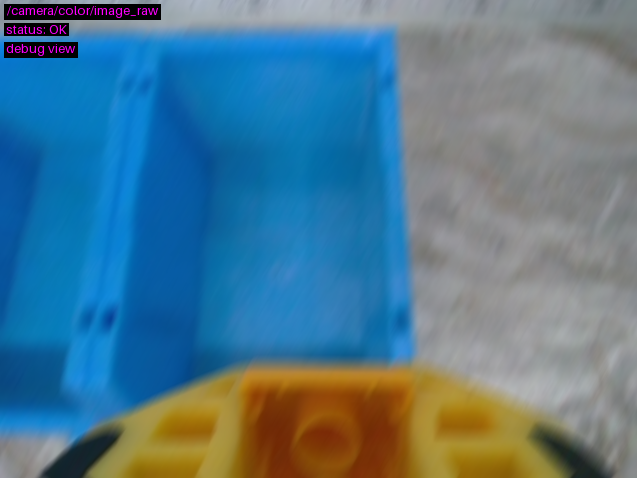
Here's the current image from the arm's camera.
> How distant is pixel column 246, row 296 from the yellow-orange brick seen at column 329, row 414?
about 235 mm
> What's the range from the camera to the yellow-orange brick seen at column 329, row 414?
about 71 mm
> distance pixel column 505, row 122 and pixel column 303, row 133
about 178 mm
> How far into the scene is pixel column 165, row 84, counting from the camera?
about 238 mm
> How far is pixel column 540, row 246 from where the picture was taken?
about 305 mm
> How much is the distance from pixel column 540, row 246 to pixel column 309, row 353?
about 200 mm
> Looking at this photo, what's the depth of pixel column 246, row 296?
about 298 mm
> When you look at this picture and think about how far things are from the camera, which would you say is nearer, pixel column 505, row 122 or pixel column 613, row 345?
pixel column 613, row 345
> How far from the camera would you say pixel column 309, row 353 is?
about 284 mm
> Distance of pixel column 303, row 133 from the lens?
about 315 mm
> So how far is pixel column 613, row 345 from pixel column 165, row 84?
about 359 mm
